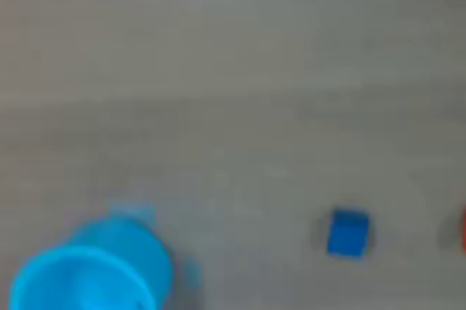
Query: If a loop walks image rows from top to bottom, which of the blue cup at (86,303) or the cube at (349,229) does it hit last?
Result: The blue cup
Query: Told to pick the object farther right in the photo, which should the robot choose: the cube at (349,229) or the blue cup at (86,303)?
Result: The cube
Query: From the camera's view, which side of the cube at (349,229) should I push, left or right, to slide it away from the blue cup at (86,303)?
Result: Left
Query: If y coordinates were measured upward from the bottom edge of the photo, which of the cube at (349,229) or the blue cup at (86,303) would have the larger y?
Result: The cube
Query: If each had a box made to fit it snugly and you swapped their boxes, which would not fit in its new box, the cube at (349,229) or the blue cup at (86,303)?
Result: The blue cup
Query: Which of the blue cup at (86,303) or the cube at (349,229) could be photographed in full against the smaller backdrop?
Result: The cube
